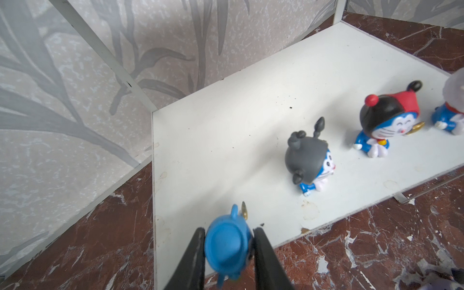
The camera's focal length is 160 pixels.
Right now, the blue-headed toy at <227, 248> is 9 mm from the gripper tips.
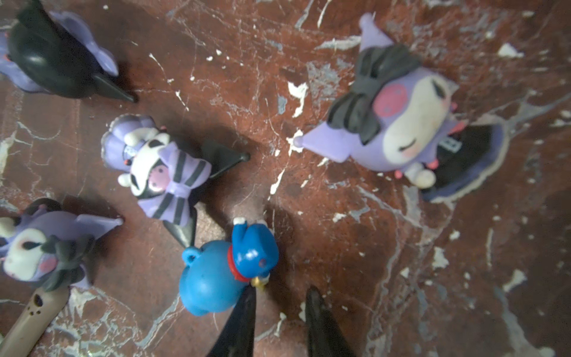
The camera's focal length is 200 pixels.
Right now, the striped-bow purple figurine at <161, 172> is 72 mm from the gripper tips.
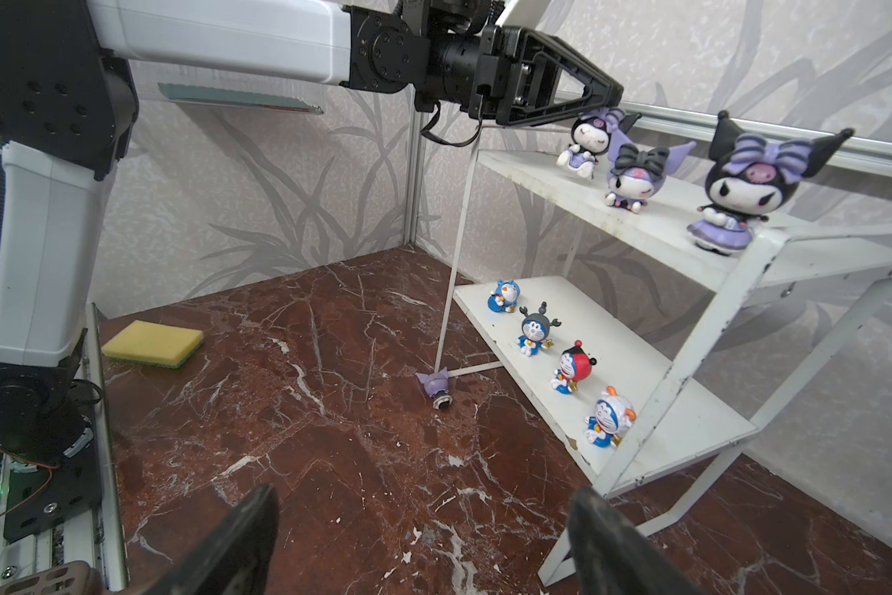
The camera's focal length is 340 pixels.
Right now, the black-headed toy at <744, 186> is 218 mm from the gripper tips.
